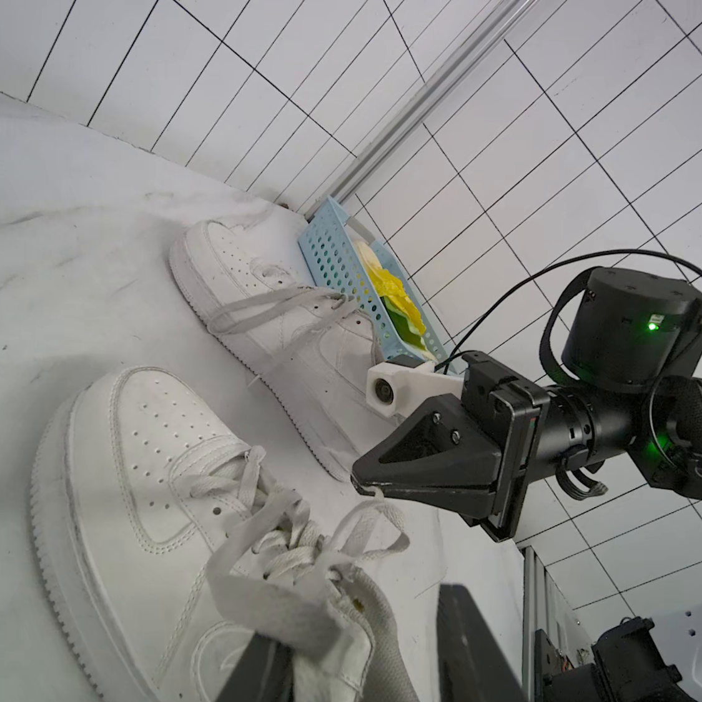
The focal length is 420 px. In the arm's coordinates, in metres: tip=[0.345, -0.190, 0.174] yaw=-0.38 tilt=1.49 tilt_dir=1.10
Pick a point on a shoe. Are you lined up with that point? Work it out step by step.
Shoe: pixel (293, 329)
Spot straight below the gripper: below the image
Offset right in the image ≈ 0.024 m
Offset up in the image ≈ 0.269 m
Image right, in the arm's axes = (cos(yaw), sin(yaw)) = (cos(-0.38), sin(-0.38)) = (0.929, -0.371)
Image up, in the arm's axes = (-sin(yaw), cos(yaw)) = (0.371, 0.929)
Move = offset right * image right + offset up * image up = 0.024 * (0.929, -0.371) + 0.269 * (0.371, 0.929) = (0.122, 0.241) m
Goal = tip + move = (0.345, -0.190) + (0.122, 0.241) = (0.467, 0.051) m
Length of the move = sqrt(0.122^2 + 0.241^2) = 0.270 m
Lined up (within 0.02 m)? 0.270 >= 0.02, so no
